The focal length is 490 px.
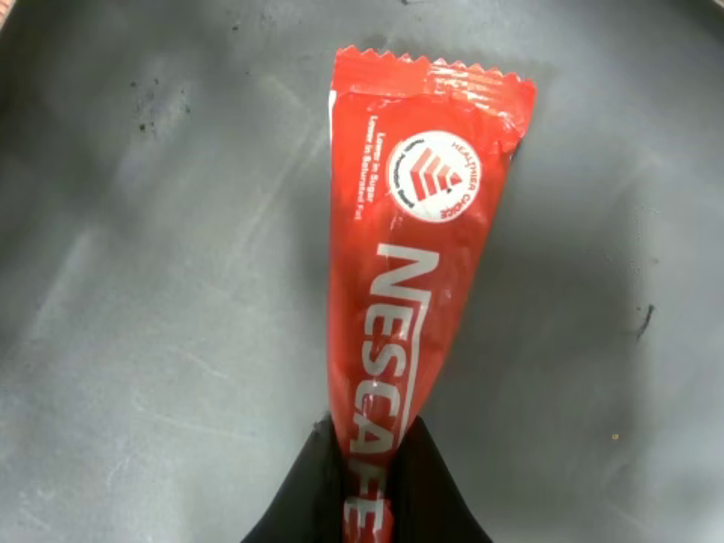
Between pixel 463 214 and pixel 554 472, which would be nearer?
pixel 463 214

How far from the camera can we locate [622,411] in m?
0.100

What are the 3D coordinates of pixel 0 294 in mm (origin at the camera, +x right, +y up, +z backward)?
(-68, -4, -93)

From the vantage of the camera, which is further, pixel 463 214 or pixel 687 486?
pixel 687 486

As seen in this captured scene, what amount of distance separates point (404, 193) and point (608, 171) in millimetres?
42

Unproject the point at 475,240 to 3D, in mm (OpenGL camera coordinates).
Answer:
(19, 5, -83)

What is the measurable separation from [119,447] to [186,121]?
0.218 ft

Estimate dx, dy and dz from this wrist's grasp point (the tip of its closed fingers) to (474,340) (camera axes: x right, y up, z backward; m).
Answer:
(0.021, 0.020, -0.002)

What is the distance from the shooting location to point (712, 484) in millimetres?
102

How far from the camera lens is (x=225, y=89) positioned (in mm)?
91

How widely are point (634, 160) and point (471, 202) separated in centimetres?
3.6

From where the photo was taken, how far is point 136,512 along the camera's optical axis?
0.334 ft

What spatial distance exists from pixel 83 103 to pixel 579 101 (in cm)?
9.0

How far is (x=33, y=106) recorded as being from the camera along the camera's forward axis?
3.36 inches

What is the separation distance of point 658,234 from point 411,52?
60mm

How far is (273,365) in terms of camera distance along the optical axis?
0.324 ft

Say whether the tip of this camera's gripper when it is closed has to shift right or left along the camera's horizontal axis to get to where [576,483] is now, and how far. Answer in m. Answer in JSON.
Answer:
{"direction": "right", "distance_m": 0.044}

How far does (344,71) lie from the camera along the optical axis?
3.28 inches

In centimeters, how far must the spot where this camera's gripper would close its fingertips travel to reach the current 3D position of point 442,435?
1.6

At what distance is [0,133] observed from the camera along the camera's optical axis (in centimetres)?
8.5

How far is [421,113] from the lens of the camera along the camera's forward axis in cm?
8.1

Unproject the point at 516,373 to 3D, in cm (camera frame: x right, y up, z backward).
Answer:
(3.1, -2.1, -9.8)

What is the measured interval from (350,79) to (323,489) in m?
0.065
